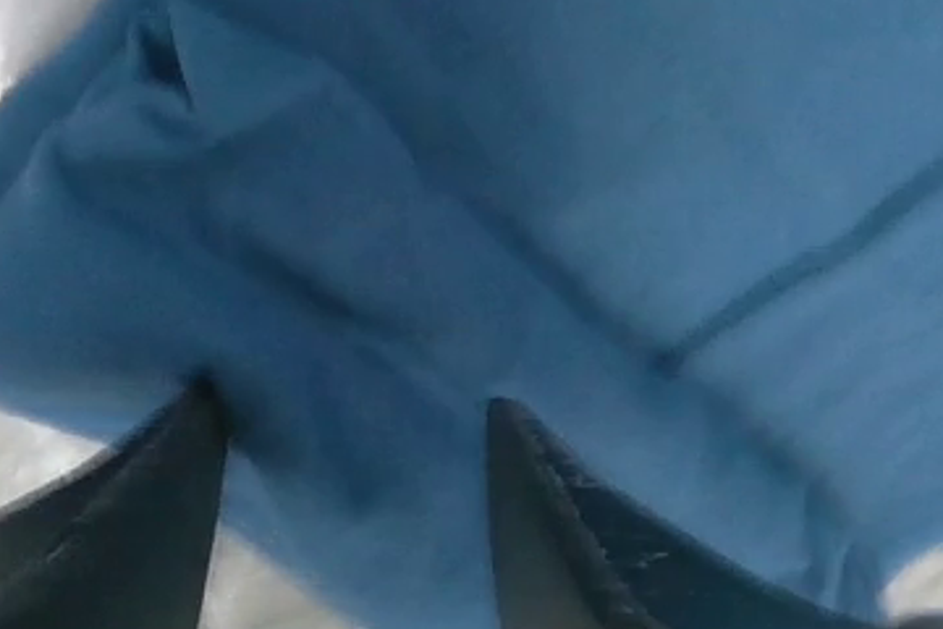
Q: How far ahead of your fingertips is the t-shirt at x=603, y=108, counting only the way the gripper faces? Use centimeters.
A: Around 5.2 centimeters.
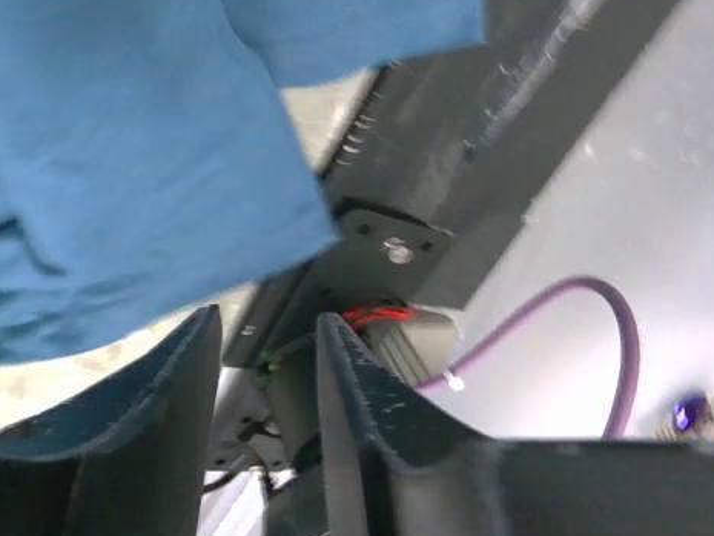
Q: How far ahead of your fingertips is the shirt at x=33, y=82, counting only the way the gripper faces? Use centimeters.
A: Around 9.9 centimeters.
